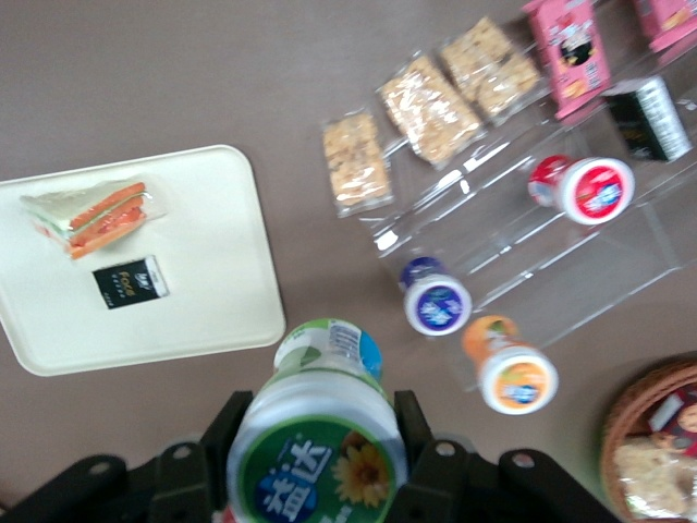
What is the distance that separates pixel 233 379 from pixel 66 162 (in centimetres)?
34.9

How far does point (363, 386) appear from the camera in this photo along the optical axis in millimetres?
132

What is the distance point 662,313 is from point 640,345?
0.053 metres

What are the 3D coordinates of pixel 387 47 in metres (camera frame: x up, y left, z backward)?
(0.241, -0.038, -0.467)

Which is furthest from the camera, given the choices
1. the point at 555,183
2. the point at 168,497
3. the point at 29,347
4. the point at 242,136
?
the point at 29,347

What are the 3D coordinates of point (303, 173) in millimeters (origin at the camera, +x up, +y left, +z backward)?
(107, 60, -508)

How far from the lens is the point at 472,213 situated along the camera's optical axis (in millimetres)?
519

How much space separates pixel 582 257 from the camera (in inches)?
21.05

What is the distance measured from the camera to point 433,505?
0.077m

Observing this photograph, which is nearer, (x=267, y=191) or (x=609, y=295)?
(x=267, y=191)

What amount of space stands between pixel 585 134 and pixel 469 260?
0.199 m

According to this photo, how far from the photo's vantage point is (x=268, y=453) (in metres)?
0.117

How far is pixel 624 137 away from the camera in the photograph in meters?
0.396

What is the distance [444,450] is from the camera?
4.08 inches

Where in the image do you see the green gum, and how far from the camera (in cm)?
[319,434], 11.7 cm

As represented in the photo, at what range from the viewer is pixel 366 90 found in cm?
48.0

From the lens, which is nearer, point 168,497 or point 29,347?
point 168,497

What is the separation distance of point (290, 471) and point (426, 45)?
471 mm

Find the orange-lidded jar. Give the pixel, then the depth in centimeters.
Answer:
(508,368), 32.5 centimeters
